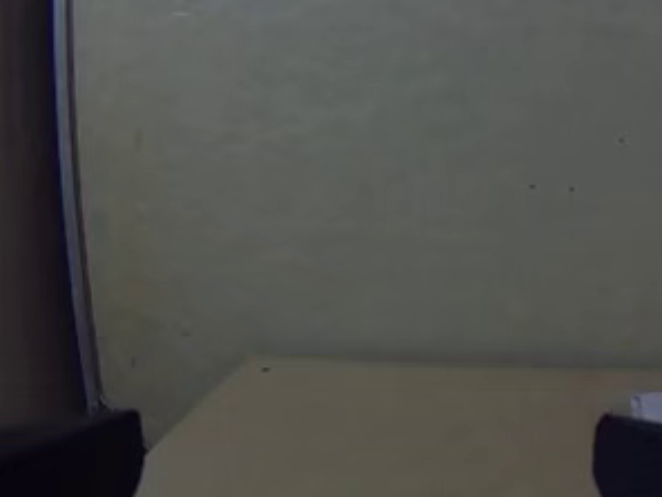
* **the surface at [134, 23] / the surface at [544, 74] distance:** 0.332 m
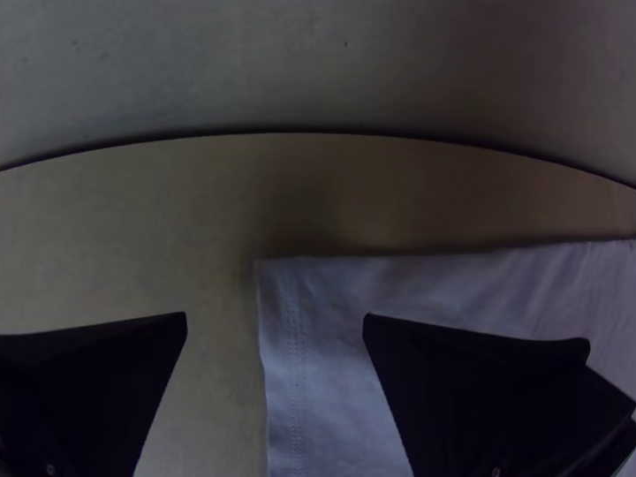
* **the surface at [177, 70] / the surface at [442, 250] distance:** 0.176 m
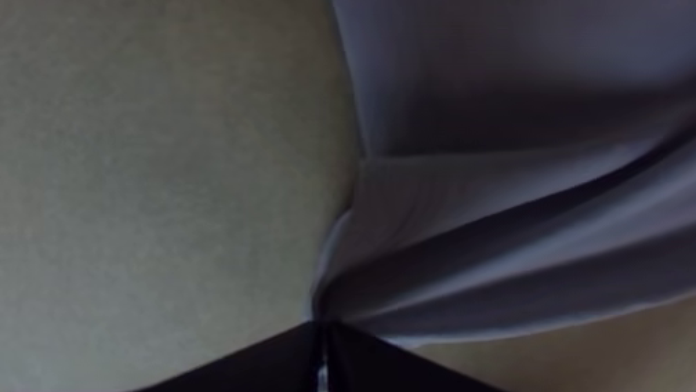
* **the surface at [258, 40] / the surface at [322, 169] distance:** 0.038 m
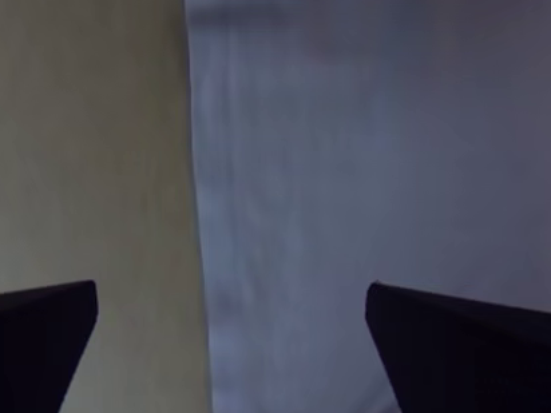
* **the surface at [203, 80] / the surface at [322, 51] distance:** 0.066 m
